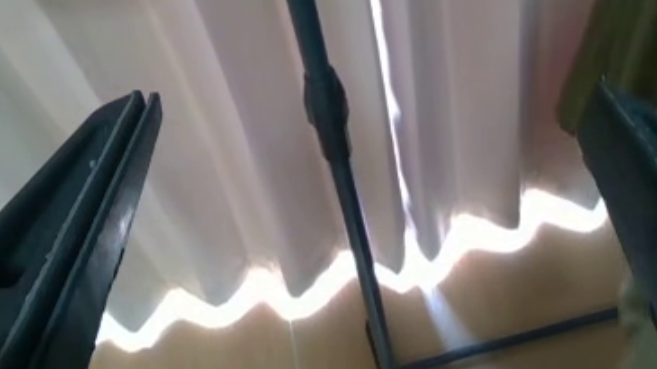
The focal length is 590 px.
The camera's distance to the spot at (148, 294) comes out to 1.2 m.
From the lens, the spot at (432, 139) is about 1.0 m away.
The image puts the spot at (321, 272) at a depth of 1.2 m.
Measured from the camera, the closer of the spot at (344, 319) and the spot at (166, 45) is the spot at (166, 45).
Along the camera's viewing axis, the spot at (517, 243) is 1.3 m out.
